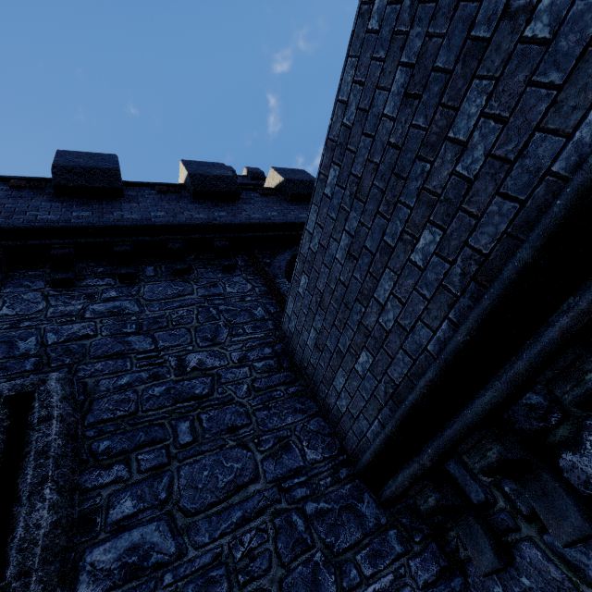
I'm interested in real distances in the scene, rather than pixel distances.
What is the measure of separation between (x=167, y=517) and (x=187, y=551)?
38cm

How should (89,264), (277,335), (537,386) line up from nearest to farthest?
(537,386) → (277,335) → (89,264)

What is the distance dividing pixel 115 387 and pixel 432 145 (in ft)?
15.1

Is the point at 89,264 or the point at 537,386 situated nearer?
the point at 537,386

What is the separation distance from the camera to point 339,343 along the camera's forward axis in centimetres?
372

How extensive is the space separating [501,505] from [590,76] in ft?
10.7

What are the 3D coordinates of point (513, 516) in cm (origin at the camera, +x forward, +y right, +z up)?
(261, 192, -195)

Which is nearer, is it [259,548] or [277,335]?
[259,548]

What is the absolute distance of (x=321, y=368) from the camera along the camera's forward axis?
13.8ft

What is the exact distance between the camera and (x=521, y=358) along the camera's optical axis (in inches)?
79.0

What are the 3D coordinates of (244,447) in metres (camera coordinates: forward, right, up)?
(3.75, -0.65, -1.92)

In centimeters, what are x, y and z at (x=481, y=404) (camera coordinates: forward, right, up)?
(229, 143, -84)

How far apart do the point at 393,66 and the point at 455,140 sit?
0.96 meters

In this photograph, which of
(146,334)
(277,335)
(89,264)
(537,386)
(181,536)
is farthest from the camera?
(89,264)

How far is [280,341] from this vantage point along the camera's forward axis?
530cm

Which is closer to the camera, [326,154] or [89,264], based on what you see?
[326,154]

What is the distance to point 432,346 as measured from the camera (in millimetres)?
2531

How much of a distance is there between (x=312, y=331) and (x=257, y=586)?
2.75 meters

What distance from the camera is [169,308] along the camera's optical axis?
17.6 ft

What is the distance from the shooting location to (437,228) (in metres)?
2.34

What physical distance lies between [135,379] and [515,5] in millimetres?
5166

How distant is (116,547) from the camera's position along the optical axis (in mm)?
2799

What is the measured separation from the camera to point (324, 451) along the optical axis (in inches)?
154
